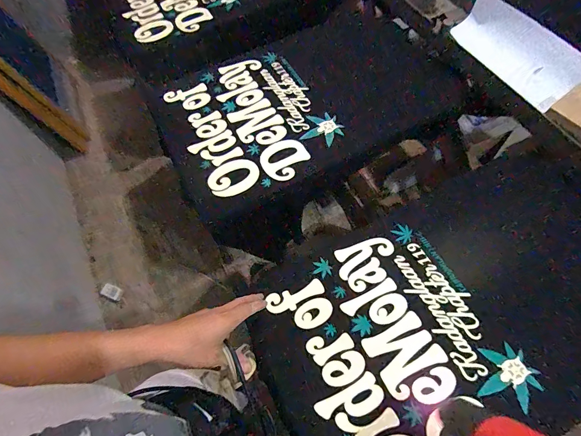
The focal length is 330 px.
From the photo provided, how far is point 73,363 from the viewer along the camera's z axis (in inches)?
14.53

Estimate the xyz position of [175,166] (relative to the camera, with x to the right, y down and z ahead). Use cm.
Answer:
(-24.3, -10.8, 69.7)

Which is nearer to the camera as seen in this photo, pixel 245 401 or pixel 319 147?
pixel 245 401

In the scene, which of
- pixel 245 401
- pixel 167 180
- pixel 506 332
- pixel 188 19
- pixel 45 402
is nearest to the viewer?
pixel 45 402

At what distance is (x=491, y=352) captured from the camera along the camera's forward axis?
516 millimetres

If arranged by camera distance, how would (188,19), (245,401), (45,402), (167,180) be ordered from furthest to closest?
(188,19) > (167,180) > (245,401) > (45,402)

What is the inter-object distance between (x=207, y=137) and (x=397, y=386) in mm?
602

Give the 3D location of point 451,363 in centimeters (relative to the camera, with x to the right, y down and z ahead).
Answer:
(24.6, 22.4, 51.0)

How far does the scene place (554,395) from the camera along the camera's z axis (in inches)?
19.13

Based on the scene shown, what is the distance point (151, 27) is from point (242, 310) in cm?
88.7

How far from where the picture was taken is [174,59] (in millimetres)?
1034

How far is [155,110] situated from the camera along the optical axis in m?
0.78

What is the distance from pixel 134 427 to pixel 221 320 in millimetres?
149

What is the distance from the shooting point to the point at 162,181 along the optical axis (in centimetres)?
67.5

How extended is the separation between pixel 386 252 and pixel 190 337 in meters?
0.36

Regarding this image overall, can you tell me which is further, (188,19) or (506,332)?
(188,19)

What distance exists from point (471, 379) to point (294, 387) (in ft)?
0.87

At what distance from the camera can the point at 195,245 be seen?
2.230 ft

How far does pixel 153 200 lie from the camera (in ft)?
2.18

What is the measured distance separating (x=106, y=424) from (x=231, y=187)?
1.508 ft

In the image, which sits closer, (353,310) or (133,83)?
(353,310)

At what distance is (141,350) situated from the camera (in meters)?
0.39

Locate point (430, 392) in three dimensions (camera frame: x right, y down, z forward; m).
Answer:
(0.208, 0.259, 0.494)
